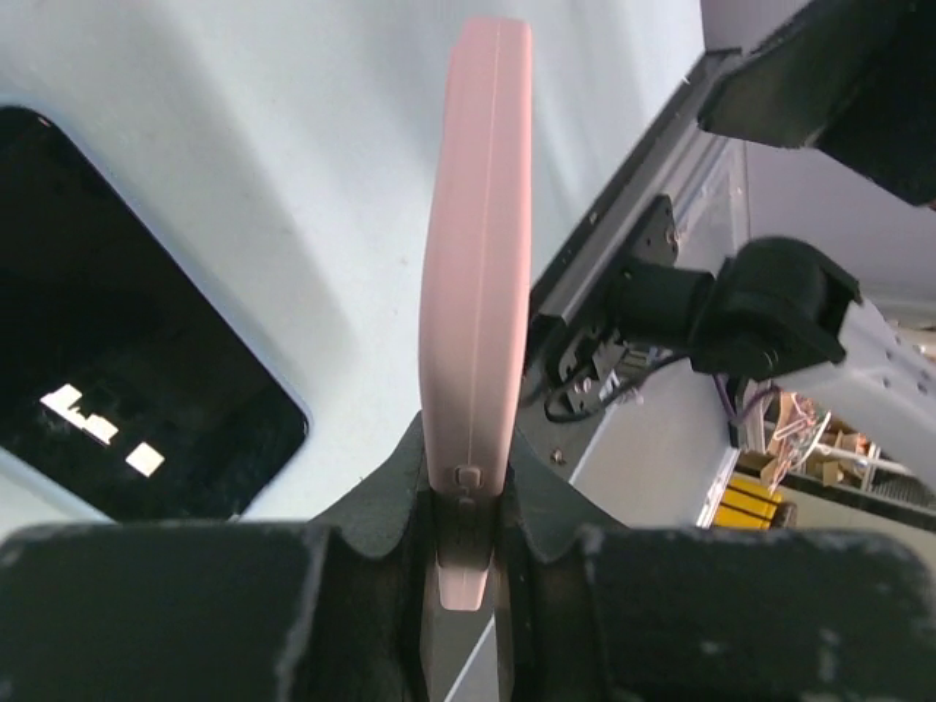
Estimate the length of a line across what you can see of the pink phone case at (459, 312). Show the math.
Real span ≈ 1.2 cm
Endpoints: (422, 310), (527, 317)
Apparent span = √((527 - 422)² + (317 - 310)²) = 105 px
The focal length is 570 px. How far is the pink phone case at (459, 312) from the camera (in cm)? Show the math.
Distance from the camera = focal length · real span / apparent span = 570 · 1.2 / 105 = 6.5 cm
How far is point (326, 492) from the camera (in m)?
0.264
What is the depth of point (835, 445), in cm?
385.9
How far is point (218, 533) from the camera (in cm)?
3.4
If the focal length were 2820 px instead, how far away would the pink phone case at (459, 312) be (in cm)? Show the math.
Distance from the camera = focal length · real span / apparent span = 2820 · 1.2 / 105 = 32.2 cm
